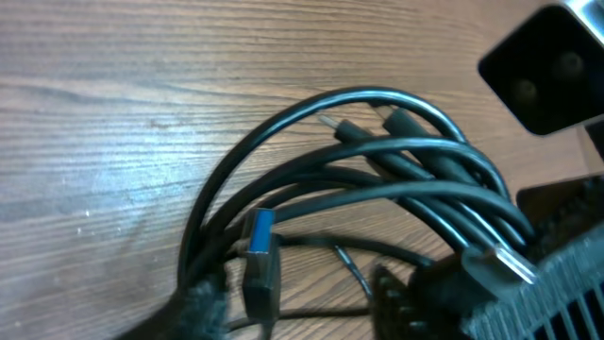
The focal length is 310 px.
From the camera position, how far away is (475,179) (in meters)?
0.092

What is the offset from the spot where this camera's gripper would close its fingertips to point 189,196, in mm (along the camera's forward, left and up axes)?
(119, 79, 15)

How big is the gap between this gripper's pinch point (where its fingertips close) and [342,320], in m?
0.196

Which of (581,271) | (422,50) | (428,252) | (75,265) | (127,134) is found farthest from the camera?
(422,50)

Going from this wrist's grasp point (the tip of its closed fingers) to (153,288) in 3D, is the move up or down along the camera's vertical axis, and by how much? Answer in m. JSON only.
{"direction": "down", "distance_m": 0.041}

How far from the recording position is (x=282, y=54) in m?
0.282

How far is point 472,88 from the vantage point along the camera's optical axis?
0.460 metres

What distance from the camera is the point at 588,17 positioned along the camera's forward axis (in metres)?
0.095

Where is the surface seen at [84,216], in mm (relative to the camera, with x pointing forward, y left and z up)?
(181, 130, -27)

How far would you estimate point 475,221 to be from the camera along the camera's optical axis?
0.284 feet

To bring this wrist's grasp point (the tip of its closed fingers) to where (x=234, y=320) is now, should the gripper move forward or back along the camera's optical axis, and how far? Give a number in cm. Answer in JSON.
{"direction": "forward", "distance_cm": 12.0}

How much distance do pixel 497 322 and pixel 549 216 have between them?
0.060m

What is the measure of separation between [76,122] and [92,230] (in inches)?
2.65

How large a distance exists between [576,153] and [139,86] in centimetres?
82.1

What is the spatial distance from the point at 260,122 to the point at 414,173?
0.186 m

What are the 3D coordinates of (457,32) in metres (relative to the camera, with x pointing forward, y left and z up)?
(0.470, -0.238, 0.213)

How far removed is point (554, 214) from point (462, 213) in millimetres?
37

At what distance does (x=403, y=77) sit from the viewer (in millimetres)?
374

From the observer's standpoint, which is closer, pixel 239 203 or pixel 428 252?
pixel 239 203

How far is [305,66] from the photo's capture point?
11.58 inches

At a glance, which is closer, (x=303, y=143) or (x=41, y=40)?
(x=41, y=40)

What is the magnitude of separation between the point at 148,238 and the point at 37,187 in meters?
0.066

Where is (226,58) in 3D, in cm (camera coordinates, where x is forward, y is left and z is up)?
(25.1, 6.2, 9.2)

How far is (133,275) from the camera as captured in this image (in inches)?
7.41

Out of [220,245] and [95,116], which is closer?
[220,245]

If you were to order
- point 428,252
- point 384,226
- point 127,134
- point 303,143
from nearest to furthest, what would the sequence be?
point 127,134 → point 303,143 → point 384,226 → point 428,252

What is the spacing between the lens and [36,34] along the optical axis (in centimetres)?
18.5
